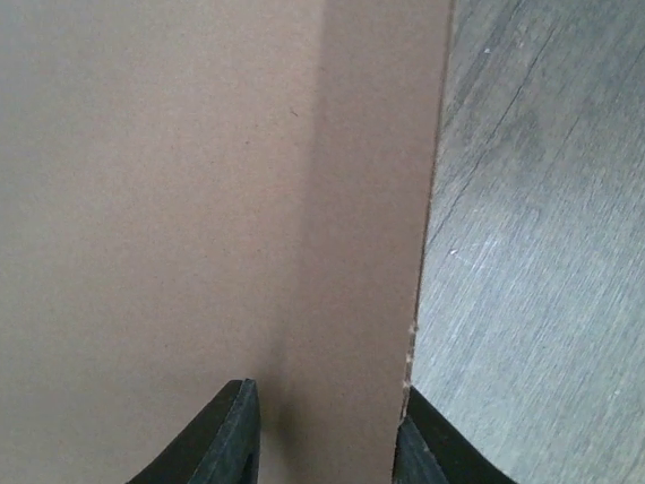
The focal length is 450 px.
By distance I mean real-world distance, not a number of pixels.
The distance from the spot at pixel column 35, row 421 to the spot at pixel column 574, row 212 is 0.22 m.
The range from the camera to the spot at pixel column 261, row 321 is 0.11 m.
The distance separating the spot at pixel column 421, row 472 and the spot at pixel column 261, row 321 is roughly 0.06 m.
The spot at pixel column 153, row 248 and the spot at pixel column 487, row 69 sit about 0.16 m from each other.
The spot at pixel column 35, row 421 sits 0.13 m from the camera.
From the viewpoint of this photo, the spot at pixel column 153, row 248 is 0.12 m away.
The nearer to the camera, of the spot at pixel column 487, row 69 and the spot at pixel column 421, row 472, is the spot at pixel column 421, row 472.
The spot at pixel column 23, row 468 appears at a camera distance of 0.13 m.
